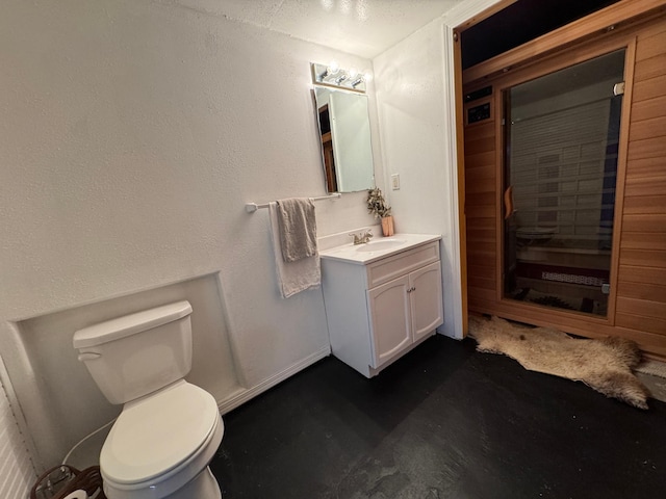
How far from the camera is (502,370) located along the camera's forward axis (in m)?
1.69

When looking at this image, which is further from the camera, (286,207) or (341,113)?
(341,113)

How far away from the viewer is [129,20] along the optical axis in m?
1.24

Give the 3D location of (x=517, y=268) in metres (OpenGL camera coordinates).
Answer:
(1.52, -0.16, -2.23)

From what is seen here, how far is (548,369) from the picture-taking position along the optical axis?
1.63 m

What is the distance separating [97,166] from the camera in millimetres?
1199

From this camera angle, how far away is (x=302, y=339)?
6.24 feet

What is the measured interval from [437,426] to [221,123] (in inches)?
77.4

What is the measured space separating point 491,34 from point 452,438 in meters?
2.68

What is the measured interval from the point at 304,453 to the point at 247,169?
153cm

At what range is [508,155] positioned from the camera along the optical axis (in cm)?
207

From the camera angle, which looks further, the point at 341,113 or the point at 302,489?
the point at 341,113

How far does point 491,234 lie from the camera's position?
2.22 m

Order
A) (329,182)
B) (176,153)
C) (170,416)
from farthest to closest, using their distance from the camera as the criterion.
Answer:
(329,182) > (176,153) > (170,416)

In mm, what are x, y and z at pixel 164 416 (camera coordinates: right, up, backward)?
(-668, -664, -1076)

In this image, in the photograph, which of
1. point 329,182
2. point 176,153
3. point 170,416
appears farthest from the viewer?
point 329,182

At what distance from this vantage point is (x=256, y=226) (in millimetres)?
1643

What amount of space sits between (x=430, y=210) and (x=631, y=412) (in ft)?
4.81

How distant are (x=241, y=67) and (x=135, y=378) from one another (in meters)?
1.69

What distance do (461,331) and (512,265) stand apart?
74 cm

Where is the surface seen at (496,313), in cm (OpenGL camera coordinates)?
(139, -54, -229)

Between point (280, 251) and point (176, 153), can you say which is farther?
point (280, 251)

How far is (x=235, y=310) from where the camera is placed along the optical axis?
5.24 feet
